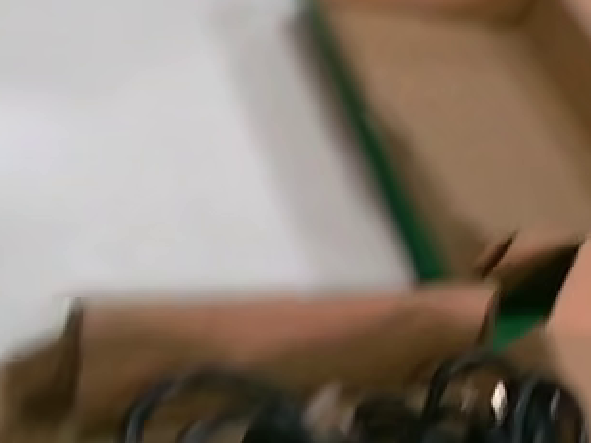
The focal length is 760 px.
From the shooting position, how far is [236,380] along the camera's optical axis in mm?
282

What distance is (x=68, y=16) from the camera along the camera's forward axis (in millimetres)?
434

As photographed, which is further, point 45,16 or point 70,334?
point 45,16

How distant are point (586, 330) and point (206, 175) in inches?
8.04

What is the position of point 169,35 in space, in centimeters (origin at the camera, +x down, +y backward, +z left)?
(-10.4, -44.9, 6.9)

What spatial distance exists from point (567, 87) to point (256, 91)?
23.4 centimetres

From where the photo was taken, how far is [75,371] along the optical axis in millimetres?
259

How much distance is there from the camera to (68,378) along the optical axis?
0.262 meters

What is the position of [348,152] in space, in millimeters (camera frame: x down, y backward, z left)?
(-39, -431, -31)

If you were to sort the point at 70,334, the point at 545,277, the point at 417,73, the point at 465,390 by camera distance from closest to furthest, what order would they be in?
the point at 70,334, the point at 465,390, the point at 545,277, the point at 417,73

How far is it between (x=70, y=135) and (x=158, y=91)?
58 millimetres

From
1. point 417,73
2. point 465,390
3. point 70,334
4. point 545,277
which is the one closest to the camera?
point 70,334

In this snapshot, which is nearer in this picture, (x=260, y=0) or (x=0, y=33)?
(x=0, y=33)

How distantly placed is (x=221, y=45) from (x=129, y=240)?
0.511ft

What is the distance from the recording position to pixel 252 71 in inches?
17.71

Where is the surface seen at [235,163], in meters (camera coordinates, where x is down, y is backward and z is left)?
(-0.029, -0.401, 0.030)

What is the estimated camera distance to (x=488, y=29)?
557 millimetres

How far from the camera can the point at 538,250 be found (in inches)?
13.80

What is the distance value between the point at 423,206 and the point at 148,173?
5.28 inches

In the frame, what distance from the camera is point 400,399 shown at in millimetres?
318

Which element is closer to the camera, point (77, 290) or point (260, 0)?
point (77, 290)

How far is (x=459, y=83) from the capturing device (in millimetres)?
502

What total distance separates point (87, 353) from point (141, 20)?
9.76 inches
